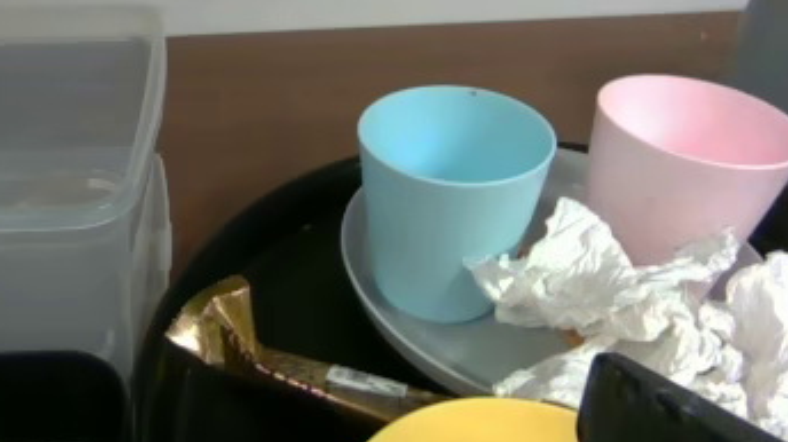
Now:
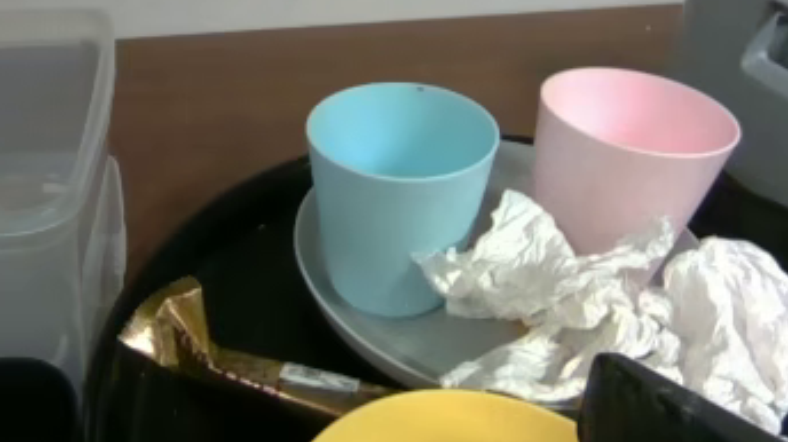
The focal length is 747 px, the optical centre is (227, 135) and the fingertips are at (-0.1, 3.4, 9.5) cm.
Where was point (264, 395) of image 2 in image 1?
[312, 396]
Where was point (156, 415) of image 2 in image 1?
[203, 413]
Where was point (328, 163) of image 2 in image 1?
[379, 165]
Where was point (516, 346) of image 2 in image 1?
[570, 357]
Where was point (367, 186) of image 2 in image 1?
[418, 189]
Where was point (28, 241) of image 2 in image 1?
[79, 236]
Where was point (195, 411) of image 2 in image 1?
[242, 409]
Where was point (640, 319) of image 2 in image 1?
[701, 333]
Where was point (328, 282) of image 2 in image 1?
[376, 285]
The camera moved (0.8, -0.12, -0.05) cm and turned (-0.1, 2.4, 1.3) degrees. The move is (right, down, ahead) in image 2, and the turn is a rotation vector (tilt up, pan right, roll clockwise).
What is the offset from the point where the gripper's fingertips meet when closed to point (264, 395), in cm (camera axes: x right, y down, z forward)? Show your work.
In image 1: (312, 396)
Lens distortion: small
Without the rotation = (312, 396) rotated by (0.1, -2.4, -1.3) degrees = (286, 392)
Parallax in x = 286 - 264 = 22 px
Pixels from centre = 286 - 227 = 59 px
Depth = (focal length · move right - pixels from centre · move ahead) / parallax = (747 · 0.8 - 59 · (-0.05)) / 22 = (597.6 - (-2.95)) / 22 = 600.55 / 22 = 27.3 cm
Right of the camera = (x - centre x) · depth / focal length = (264 - 227) · 27.3 / 747 = 1.4 cm
Down from the camera = (y - centre y) · depth / focal length = (395 - 135) · 27.3 / 747 = 9.5 cm
Offset = (right, down, depth) - fingertips = (1.4, 9.5, 27.3) - (-0.1, 3.4, 9.5) = (1.5, 6.1, 17.8) cm
Between the fingers? no
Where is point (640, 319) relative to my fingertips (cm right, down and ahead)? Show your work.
In image 1: (701, 333)
Lens distortion: small, but there's too little parallax to triangulate reliably
Depth by eye ≈ 25.8 cm
Right of the camera = (x - centre x) · depth / focal length = (640 - 227) · 25.8 / 747 = 14.3 cm
Down from the camera = (y - centre y) · depth / focal length = (319 - 135) · 25.8 / 747 = 6.4 cm
Offset = (right, down, depth) - fingertips = (14.3, 6.4, 25.8) - (-0.1, 3.4, 9.5) = (14.4, 3.0, 16.3) cm
Between the fingers? no
